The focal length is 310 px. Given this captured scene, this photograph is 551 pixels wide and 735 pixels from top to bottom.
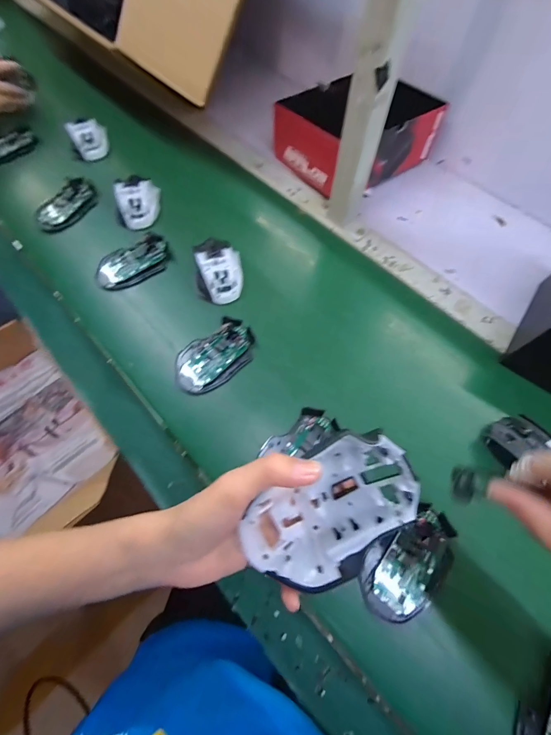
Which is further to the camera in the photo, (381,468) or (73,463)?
(73,463)

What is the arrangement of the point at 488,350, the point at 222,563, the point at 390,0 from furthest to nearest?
the point at 488,350 > the point at 390,0 > the point at 222,563

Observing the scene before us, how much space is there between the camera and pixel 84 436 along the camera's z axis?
1.901 feet

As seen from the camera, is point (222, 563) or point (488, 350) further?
point (488, 350)

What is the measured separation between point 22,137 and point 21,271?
322mm

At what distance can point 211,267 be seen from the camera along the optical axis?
17.40 inches

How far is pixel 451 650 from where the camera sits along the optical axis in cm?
30.9

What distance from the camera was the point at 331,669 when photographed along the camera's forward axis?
0.931 ft

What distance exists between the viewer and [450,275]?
48.3 centimetres

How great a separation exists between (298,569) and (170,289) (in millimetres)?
422

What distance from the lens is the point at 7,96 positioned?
590 mm

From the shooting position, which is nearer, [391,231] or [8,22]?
[391,231]

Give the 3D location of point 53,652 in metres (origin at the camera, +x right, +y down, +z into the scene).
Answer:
(-0.698, 0.894, 0.968)

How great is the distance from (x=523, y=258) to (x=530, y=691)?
1.848 feet

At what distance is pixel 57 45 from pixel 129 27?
1.518 ft

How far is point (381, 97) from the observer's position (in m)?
0.364

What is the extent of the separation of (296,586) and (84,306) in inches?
17.85

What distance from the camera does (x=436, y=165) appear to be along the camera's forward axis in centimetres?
61.2

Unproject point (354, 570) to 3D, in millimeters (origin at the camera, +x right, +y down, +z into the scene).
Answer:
(48, 123, 187)

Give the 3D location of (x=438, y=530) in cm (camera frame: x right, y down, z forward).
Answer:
(17.1, 17.1, 32.3)

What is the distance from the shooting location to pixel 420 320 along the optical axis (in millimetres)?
468

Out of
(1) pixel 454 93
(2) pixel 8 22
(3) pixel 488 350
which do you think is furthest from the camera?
(2) pixel 8 22

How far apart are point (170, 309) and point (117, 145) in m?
0.390
